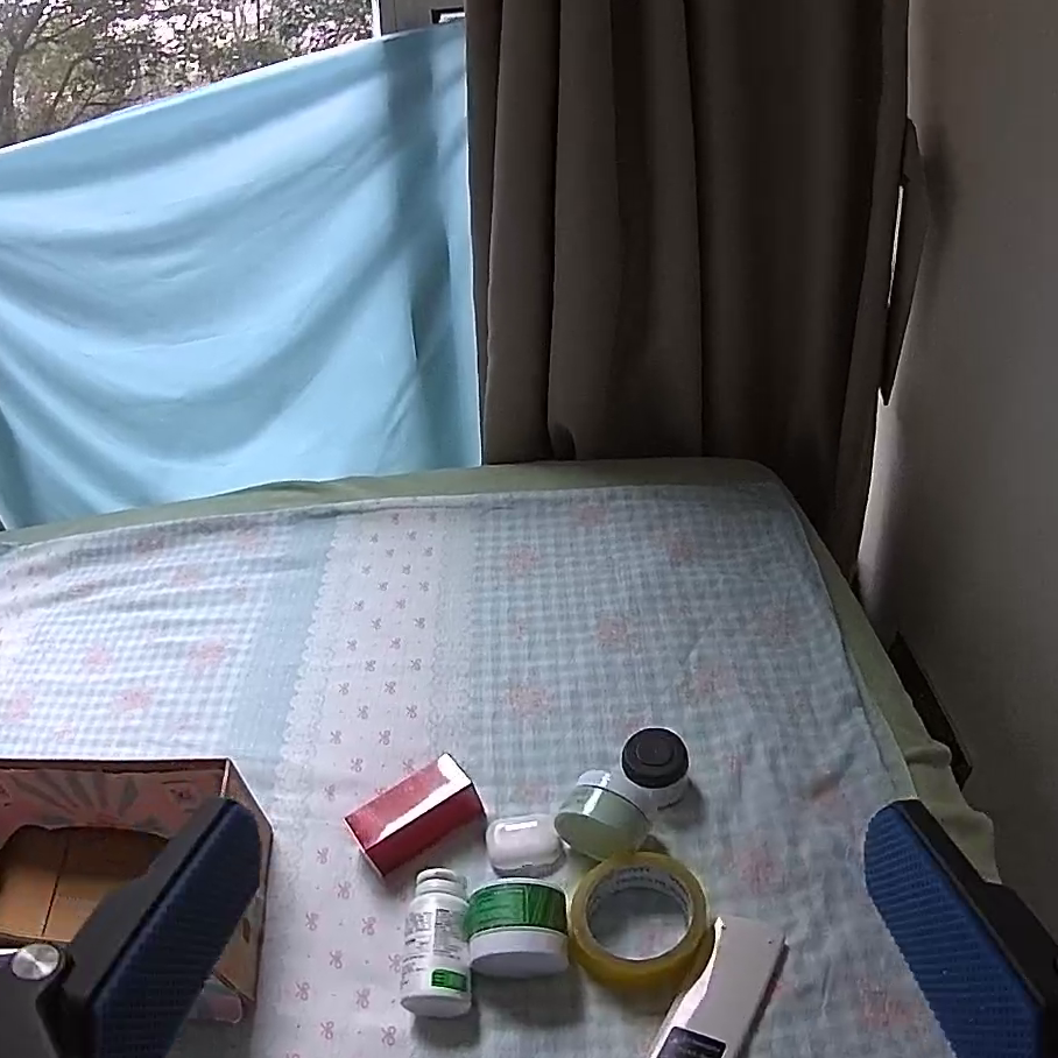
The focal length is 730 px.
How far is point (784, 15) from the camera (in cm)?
60.7
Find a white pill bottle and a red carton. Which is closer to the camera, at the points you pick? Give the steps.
White pill bottle: pixel (439, 940), depth ≈ 46.0 cm
Red carton: pixel (416, 812), depth ≈ 55.4 cm
Comparison: 46.0 < 55.4
Closer to the camera: white pill bottle
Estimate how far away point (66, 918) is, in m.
0.478
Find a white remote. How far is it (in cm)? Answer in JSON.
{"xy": [711, 1020], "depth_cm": 43.3}
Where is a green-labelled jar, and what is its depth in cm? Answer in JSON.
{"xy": [519, 926], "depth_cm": 45.7}
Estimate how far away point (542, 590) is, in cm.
80.5
